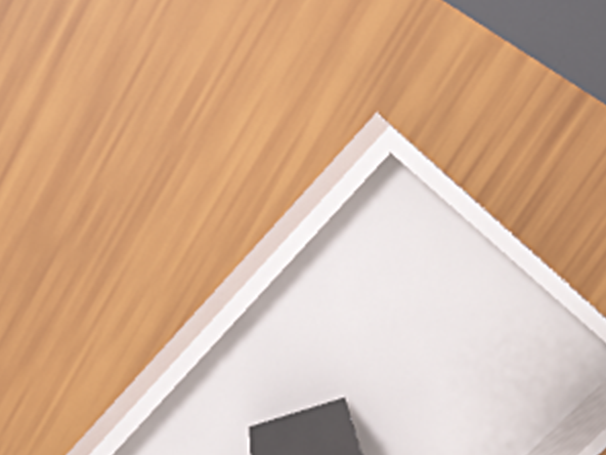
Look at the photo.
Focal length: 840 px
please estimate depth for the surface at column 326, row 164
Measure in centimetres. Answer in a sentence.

The camera is separated from the surface at column 326, row 164 by 32.6 centimetres.

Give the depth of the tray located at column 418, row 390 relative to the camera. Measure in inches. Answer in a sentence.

In this image, the depth of the tray located at column 418, row 390 is roughly 14.2 inches.

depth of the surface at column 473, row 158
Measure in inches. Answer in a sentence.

The camera is separated from the surface at column 473, row 158 by 13.0 inches.

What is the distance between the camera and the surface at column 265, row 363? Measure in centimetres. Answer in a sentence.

Measured from the camera, the surface at column 265, row 363 is 34.8 centimetres away.

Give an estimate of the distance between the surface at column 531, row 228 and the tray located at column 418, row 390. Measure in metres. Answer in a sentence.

In the real scene, the surface at column 531, row 228 and the tray located at column 418, row 390 are separated by 0.083 metres, point to point.

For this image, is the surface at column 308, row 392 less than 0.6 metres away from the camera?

Yes

